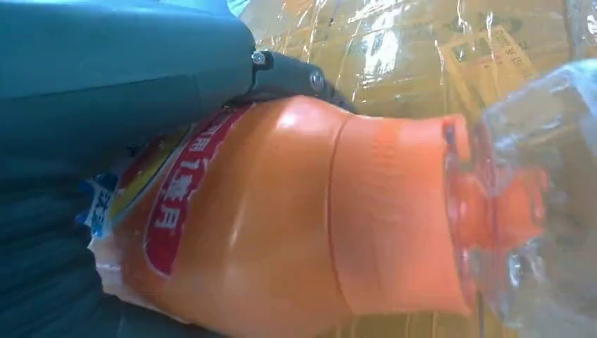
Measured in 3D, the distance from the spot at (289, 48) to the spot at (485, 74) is 160 mm.
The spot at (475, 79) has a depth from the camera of 153 mm.
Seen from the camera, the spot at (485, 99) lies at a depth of 143 mm.
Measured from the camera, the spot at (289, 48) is 261 mm away.
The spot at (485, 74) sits 153 mm from the camera.
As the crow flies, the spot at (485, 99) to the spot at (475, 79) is 16 mm.
